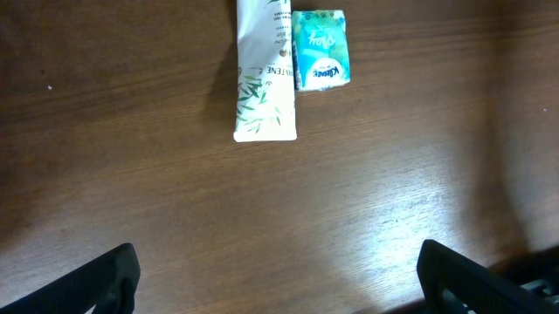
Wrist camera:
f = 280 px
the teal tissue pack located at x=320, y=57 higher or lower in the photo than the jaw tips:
higher
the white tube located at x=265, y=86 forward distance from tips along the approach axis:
7.6 inches
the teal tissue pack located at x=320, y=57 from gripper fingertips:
9.2 inches
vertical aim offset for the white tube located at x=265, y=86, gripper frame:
up by 0.6 inches
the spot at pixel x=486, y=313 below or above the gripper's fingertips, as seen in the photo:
below
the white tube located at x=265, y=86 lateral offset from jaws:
left by 0.5 inches
